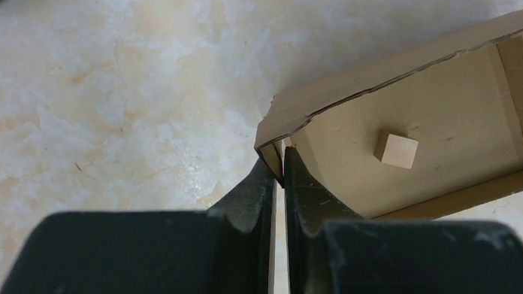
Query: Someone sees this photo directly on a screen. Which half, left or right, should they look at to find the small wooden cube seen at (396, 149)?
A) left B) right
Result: B) right
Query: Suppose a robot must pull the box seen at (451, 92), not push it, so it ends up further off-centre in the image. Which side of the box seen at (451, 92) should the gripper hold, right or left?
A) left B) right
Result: B) right
